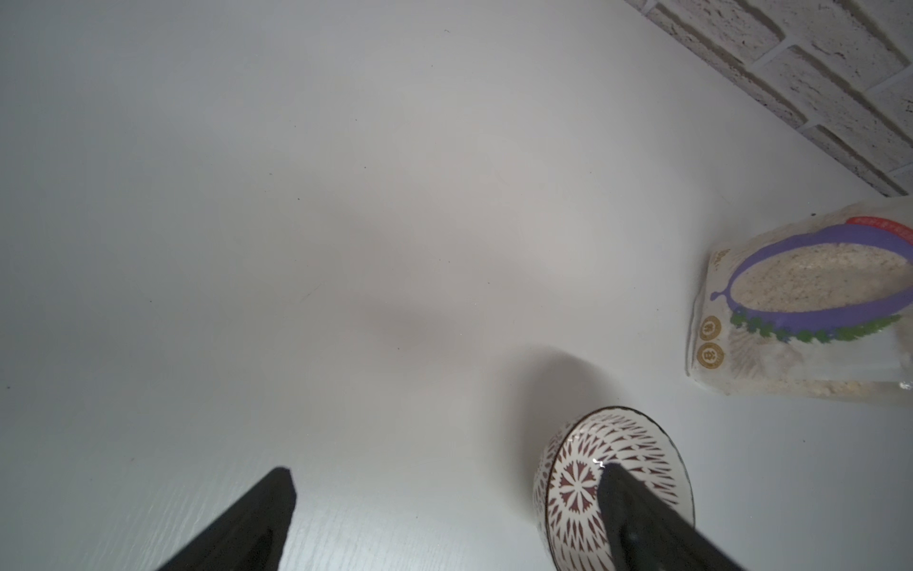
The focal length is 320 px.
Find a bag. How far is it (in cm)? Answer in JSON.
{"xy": [803, 318], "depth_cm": 24.6}
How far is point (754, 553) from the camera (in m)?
0.29
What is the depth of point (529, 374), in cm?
25.4
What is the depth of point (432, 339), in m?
0.24
